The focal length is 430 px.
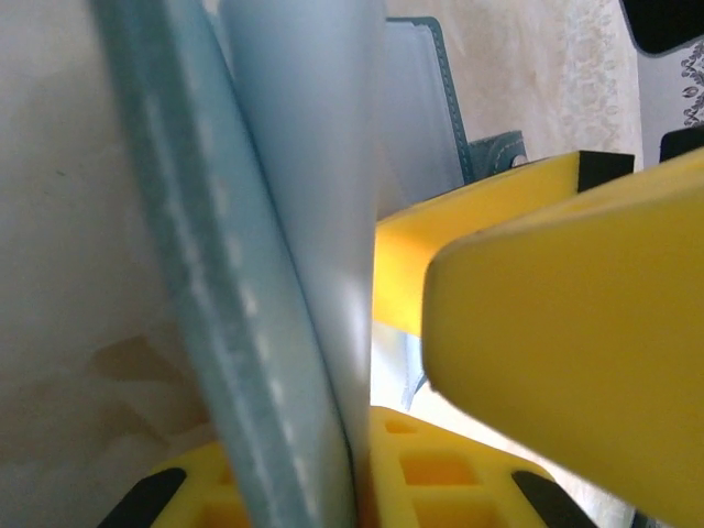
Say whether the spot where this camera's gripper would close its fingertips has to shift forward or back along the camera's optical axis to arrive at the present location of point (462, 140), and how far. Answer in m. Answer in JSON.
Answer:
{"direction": "forward", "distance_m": 0.059}

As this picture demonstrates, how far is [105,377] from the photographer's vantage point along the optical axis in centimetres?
6.9

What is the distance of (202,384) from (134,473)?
1.8 centimetres

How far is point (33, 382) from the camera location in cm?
6.2

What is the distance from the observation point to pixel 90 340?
0.222ft

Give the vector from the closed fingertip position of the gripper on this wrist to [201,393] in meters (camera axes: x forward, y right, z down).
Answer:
(-0.012, -0.028, -0.011)

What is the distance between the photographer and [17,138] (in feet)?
0.201

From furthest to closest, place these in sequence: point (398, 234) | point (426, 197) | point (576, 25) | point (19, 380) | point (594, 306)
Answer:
point (576, 25)
point (426, 197)
point (398, 234)
point (19, 380)
point (594, 306)

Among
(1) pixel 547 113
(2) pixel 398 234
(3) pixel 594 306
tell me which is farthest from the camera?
(1) pixel 547 113

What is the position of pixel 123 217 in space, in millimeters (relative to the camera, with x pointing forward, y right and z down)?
(72, -37, -8)

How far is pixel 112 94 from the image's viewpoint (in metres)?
0.071

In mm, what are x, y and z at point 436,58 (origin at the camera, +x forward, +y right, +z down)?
(144, 31, -70)

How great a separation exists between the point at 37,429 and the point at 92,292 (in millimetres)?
21

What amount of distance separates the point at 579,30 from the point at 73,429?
366 millimetres

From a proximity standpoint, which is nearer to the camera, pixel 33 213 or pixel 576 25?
pixel 33 213

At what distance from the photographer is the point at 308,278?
0.077m

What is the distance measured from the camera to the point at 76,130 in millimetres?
67

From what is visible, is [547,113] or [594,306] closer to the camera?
[594,306]

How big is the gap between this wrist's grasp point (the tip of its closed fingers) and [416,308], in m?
0.029

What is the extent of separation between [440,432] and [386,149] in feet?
0.267

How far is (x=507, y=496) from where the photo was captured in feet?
0.189

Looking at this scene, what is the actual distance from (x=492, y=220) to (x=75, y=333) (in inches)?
3.28

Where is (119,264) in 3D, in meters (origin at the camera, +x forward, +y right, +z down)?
(0.071, -0.037, -0.001)

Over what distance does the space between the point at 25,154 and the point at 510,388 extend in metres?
0.071

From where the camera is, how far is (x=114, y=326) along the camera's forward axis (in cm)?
7.0

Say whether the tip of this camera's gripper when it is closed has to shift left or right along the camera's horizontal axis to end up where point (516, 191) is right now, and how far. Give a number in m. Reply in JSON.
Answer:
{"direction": "right", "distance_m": 0.038}

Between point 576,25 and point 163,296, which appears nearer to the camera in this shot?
point 163,296
